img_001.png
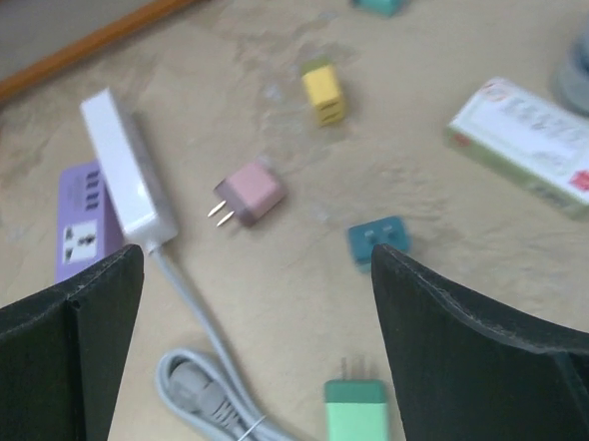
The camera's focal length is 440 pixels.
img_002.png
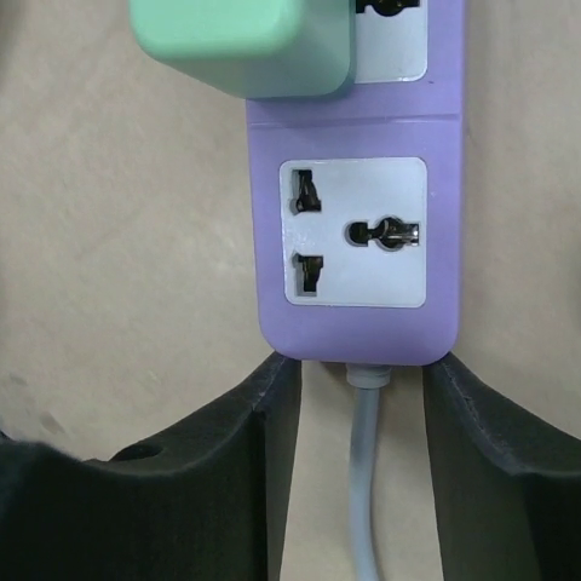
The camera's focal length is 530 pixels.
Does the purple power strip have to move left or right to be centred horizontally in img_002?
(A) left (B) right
A
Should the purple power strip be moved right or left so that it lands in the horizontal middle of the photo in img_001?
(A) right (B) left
A
